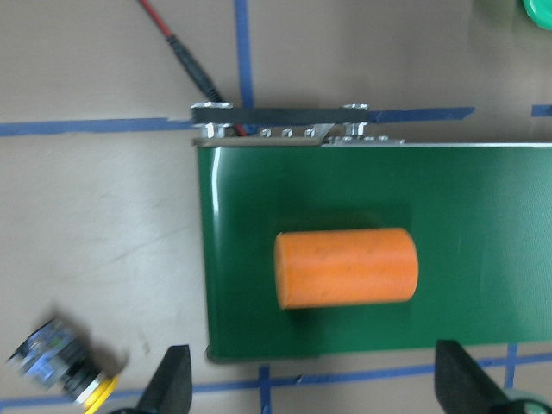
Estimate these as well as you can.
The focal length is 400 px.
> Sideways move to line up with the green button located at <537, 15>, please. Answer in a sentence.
Measured sideways from the fingers, the position of the green button located at <537, 15> is 178 mm to the right.
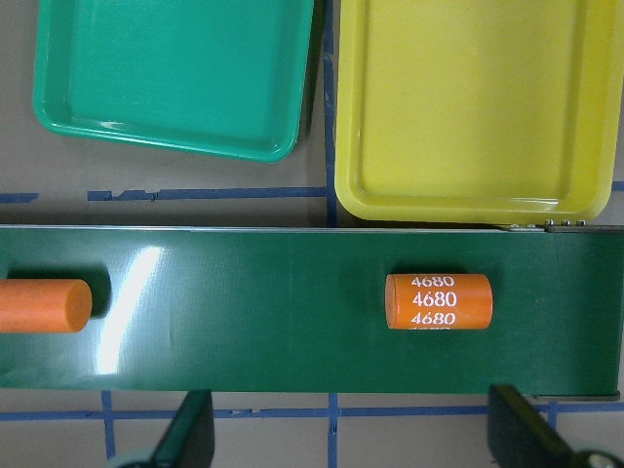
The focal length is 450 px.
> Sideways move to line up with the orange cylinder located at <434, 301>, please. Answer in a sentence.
Measured sideways from the fingers, the position of the orange cylinder located at <434, 301> is 86 mm to the right.
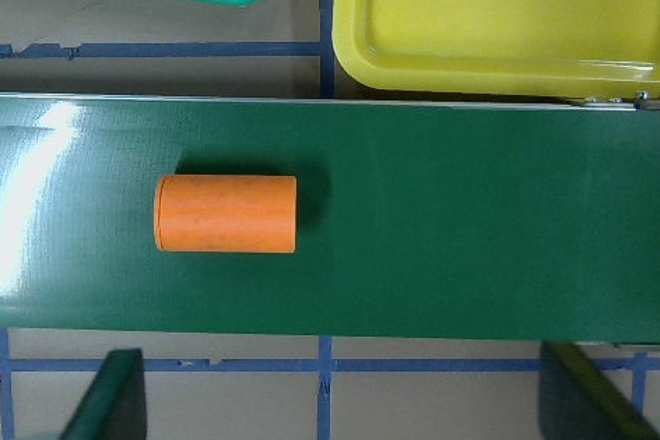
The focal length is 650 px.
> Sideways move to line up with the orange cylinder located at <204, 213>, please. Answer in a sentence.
Measured sideways from the fingers, the position of the orange cylinder located at <204, 213> is 61 mm to the left.
